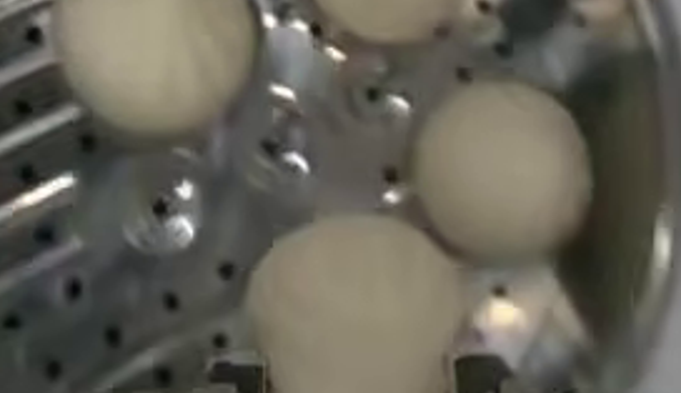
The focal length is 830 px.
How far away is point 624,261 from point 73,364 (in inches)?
8.08

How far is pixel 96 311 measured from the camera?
1.006 ft

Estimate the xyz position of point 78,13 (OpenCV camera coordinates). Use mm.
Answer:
(-89, -62, 278)

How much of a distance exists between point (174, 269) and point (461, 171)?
116 mm

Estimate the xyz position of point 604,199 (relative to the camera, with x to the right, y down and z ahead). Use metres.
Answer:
(0.101, 0.001, 0.320)

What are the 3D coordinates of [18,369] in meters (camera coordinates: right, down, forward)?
(-0.115, 0.062, 0.295)

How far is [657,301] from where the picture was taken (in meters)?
0.297

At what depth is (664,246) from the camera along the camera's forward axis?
299 millimetres

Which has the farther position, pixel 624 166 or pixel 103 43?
pixel 624 166

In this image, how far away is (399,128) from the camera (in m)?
0.353

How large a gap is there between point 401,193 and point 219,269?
8.3cm

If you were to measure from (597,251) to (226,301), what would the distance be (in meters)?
0.143

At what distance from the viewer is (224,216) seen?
0.327 m

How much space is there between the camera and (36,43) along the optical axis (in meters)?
0.306

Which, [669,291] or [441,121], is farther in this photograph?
[441,121]

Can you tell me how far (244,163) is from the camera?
0.332 metres

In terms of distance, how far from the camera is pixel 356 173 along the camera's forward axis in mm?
347

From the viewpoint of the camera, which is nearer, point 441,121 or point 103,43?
point 103,43

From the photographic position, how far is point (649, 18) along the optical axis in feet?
0.990

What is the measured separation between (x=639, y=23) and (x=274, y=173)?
15.0 centimetres

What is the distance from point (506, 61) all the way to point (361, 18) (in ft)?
0.222
